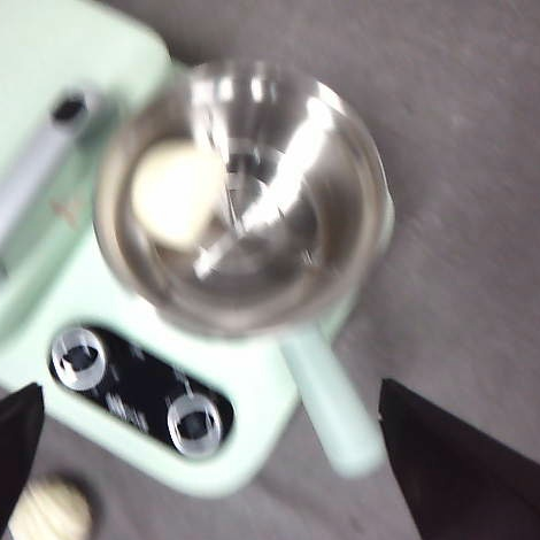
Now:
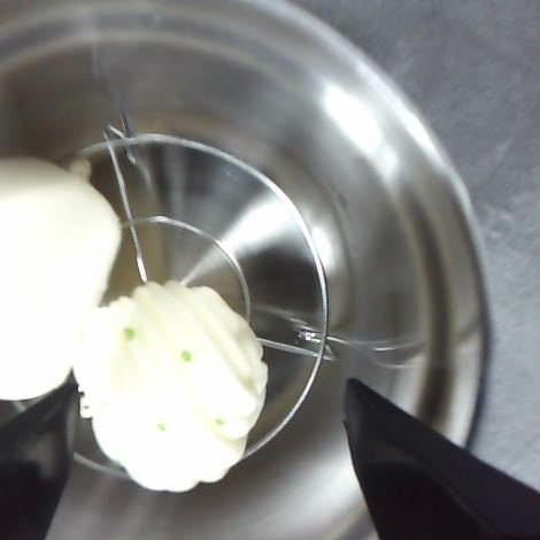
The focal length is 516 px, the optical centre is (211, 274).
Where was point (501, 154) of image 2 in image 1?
[411, 188]
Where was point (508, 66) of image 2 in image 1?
[412, 142]
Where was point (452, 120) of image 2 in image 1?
[383, 168]
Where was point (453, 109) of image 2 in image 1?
[384, 163]
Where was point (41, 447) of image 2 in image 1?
on the gripper
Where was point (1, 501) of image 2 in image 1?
on the gripper
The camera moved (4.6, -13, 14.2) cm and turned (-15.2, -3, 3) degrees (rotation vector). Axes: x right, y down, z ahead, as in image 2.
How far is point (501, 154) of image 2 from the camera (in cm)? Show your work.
Same point in image 1: (411, 188)
Lens distortion: small
With the camera's turn undone = (411, 188) rotated by (15.2, 3, -3) degrees = (453, 20)
Parallax in y = 20 − 154 = -134 px
Pixels from centre = 20 − 274 = -254 px
Depth = (focal length × move down − pixels from centre × move ahead) / parallax = (516 × (-13) − (-254) × 14.2) / (-134) = (-6708 − (-3606.8)) / (-134) = -3101.2 / (-134) = 23.1 cm
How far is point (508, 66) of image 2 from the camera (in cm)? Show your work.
Same point in image 1: (412, 142)
Lens distortion: small
With the camera's turn undone = (412, 142) rotated by (15.2, 3, -3) degrees = (458, -37)
Parallax in y = -37 − 66 = -103 px
Pixels from centre = -37 − 274 = -311 px
Depth = (focal length × move down − pixels from centre × move ahead) / parallax = (516 × (-13) − (-311) × 14.2) / (-103) = (-6708 − (-4416.2)) / (-103) = -2291.8 / (-103) = 22.3 cm
